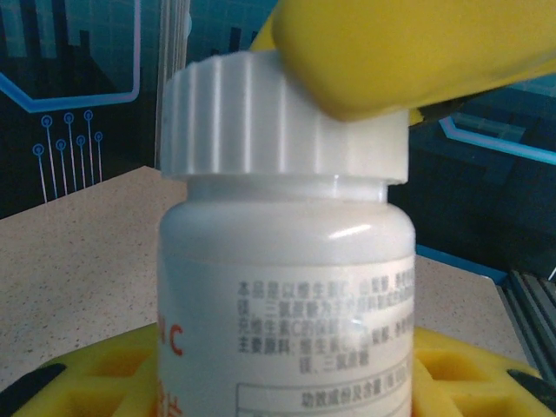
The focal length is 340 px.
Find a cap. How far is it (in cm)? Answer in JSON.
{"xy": [234, 122], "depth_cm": 4.9}
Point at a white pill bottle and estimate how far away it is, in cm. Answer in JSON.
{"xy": [287, 295], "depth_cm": 4.7}
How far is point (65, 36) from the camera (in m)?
0.473
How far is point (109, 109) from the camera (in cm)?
58.7
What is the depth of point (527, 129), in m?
0.531
